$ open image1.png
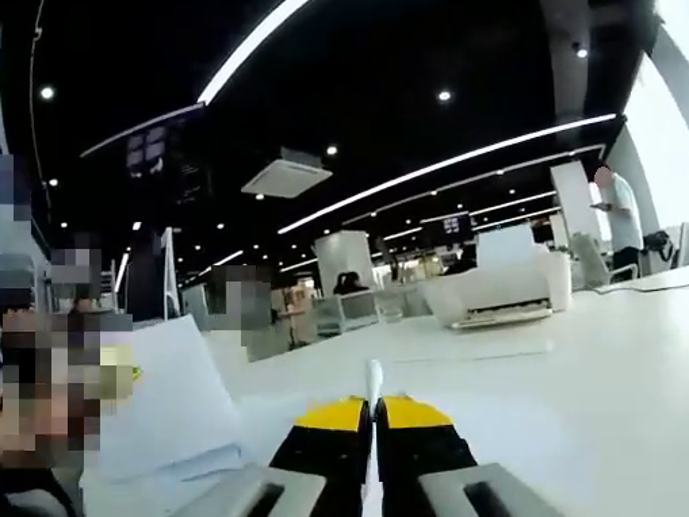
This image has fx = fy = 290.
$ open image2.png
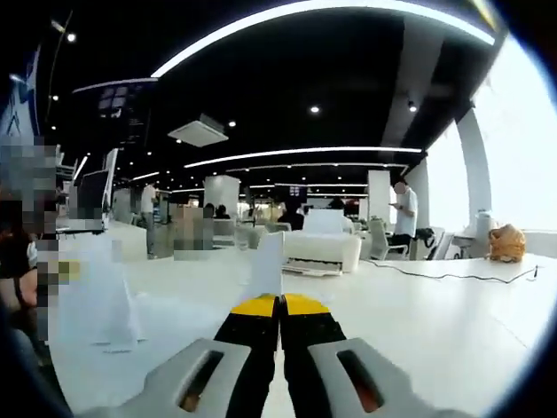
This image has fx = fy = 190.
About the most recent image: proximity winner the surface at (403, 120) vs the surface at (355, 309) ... The surface at (355, 309).
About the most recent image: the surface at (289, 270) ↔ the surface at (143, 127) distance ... 0.9 meters.
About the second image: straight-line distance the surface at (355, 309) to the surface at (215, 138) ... 3.7 meters.
